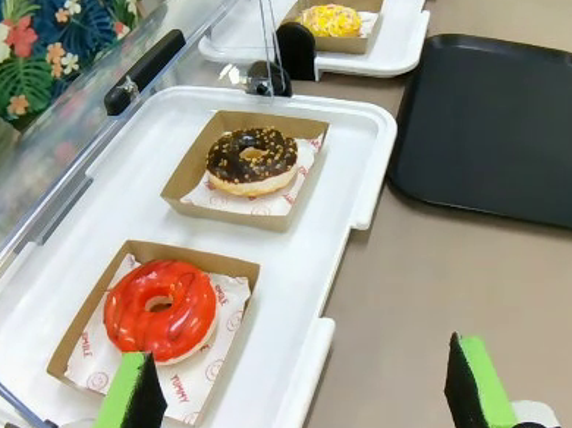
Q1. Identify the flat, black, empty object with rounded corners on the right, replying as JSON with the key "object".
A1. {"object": "tray"}

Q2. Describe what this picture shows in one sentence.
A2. Iced donuts in open cardboard holders sit on white trays in a clear-sided display, with an empty black tray on the right and green-tipped gripper fingers at the bottom.

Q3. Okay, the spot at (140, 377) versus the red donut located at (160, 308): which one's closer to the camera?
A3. The spot at (140, 377)

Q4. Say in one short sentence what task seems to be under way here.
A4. A gripper seems to be handling donuts in a food display, perhaps to move them onto a tray.

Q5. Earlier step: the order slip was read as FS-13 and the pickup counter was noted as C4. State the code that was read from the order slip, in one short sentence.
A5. The order slip was read as FS-13.

